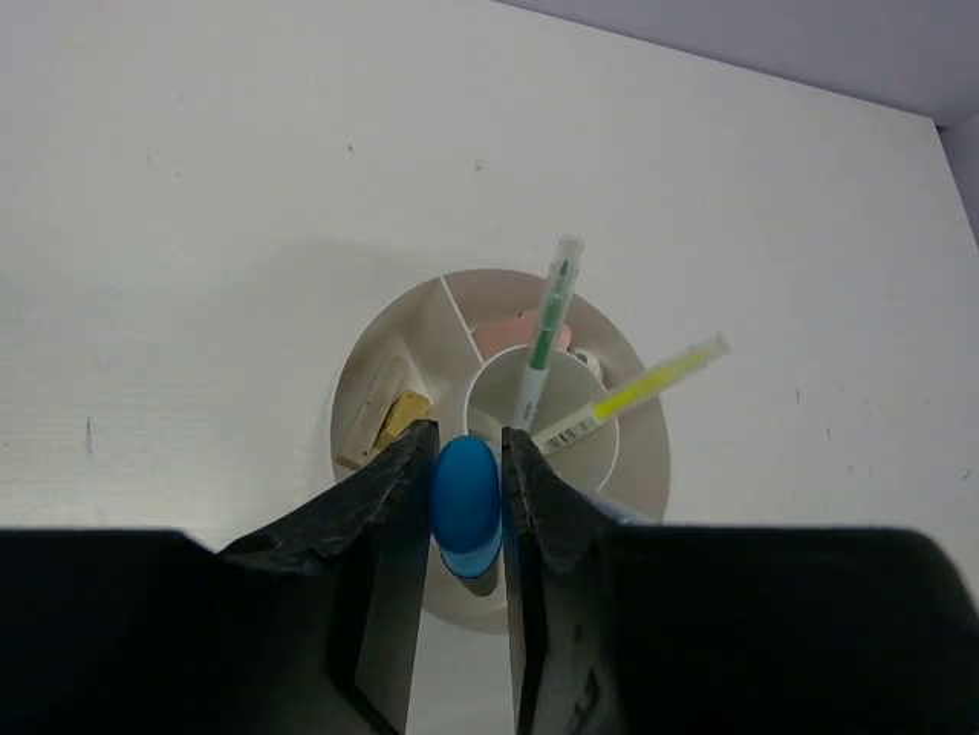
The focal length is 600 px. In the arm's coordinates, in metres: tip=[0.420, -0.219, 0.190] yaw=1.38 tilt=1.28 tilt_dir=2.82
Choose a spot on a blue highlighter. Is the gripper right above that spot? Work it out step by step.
Blue highlighter: pixel (464, 490)
Where the gripper would land: (465, 440)
Gap right in the image ≈ -0.001 m
Gap up in the image ≈ -0.014 m
Image right, in the arm's axes = (cos(yaw), sin(yaw)) = (cos(1.38), sin(1.38)) = (0.190, 0.982)
Image up, in the arm's axes = (-sin(yaw), cos(yaw)) = (-0.982, 0.190)
Move = gap right × image right + gap up × image up = -0.001 × (0.190, 0.982) + (-0.014) × (-0.982, 0.190) = (0.014, -0.004) m
Target = tip + move = (0.420, -0.219) + (0.014, -0.004) = (0.434, -0.223) m
Distance to move = √(0.014² + (-0.004)²) = 0.015 m
Lined up (within 0.02 m)? 0.015 < 0.02, so yes
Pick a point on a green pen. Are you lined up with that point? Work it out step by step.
Green pen: pixel (539, 352)
Where the gripper would land: (465, 440)
Gap right in the image ≈ 0.043 m
Gap up in the image ≈ 0.047 m
Image right, in the arm's axes = (cos(yaw), sin(yaw)) = (cos(1.38), sin(1.38)) = (0.190, 0.982)
Image up, in the arm's axes = (-sin(yaw), cos(yaw)) = (-0.982, 0.190)
Move = gap right × image right + gap up × image up = 0.043 × (0.190, 0.982) + 0.047 × (-0.982, 0.190) = (-0.038, 0.051) m
Target = tip + move = (0.420, -0.219) + (-0.038, 0.051) = (0.382, -0.168) m
Distance to move = √((-0.038)² + 0.051²) = 0.064 m
Lined up (within 0.02 m)? 0.064 ≥ 0.02, so no
